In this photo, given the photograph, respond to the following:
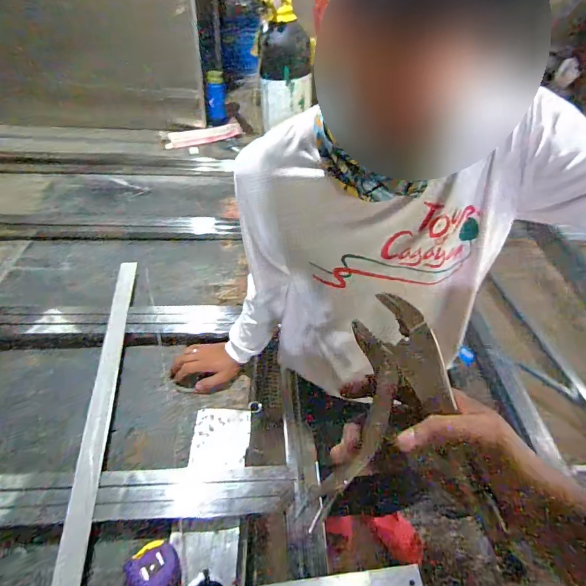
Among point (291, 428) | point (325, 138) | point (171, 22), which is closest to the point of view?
point (325, 138)

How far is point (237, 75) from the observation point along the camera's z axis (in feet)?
6.828

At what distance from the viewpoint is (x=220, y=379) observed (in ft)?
2.950

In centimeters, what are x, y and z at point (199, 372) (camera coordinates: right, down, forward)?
(-20.5, 17.0, 89.9)

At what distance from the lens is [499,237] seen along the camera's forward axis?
0.581m

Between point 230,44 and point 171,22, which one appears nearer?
point 171,22

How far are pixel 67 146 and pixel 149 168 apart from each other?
0.316 m

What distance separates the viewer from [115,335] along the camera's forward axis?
3.021ft

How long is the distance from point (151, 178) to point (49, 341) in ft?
2.223

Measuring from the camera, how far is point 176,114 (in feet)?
5.801

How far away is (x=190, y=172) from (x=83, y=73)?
57.0 centimetres

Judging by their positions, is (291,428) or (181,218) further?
(181,218)

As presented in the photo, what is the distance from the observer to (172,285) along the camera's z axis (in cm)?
107.5

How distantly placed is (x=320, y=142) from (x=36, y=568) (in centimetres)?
79.3

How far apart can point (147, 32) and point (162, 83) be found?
0.194m

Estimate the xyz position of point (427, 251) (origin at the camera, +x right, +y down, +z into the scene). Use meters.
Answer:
(0.186, -0.059, 0.565)

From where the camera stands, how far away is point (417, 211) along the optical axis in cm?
53.2

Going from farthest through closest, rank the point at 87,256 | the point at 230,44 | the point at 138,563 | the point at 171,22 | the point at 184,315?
the point at 230,44 → the point at 171,22 → the point at 87,256 → the point at 184,315 → the point at 138,563

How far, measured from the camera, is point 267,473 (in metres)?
0.780

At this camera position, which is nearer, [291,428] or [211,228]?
[291,428]

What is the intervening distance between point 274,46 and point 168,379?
1.323m

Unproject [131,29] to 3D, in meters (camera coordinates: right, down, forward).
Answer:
(-0.655, -1.070, 1.559)

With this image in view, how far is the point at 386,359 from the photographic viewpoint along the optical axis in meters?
0.343
